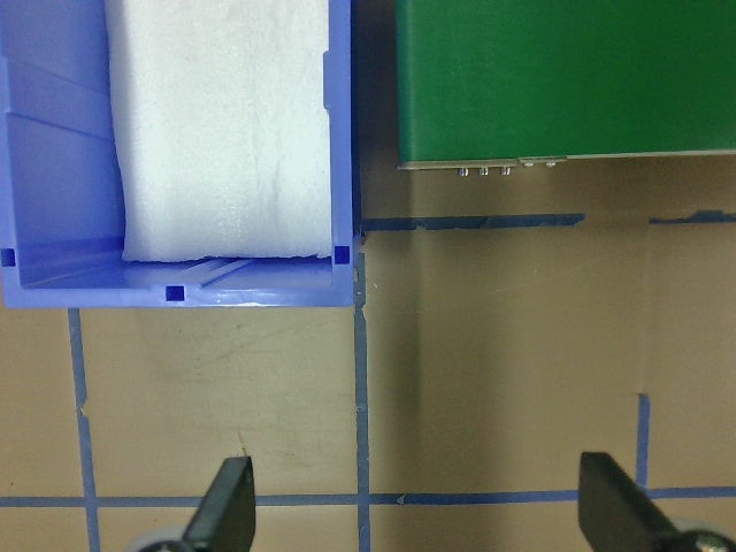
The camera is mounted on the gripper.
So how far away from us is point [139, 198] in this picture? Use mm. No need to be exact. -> 400 millimeters.
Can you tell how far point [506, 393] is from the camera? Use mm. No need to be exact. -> 450 millimeters.
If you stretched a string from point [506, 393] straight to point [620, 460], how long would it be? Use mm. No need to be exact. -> 116 millimeters.
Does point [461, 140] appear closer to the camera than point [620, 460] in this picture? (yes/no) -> Yes.
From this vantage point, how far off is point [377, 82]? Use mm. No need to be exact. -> 417 millimeters.
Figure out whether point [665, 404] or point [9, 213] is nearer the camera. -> Point [9, 213].
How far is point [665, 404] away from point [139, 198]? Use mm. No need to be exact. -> 458 millimeters.
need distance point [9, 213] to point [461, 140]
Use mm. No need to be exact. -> 276 millimeters.
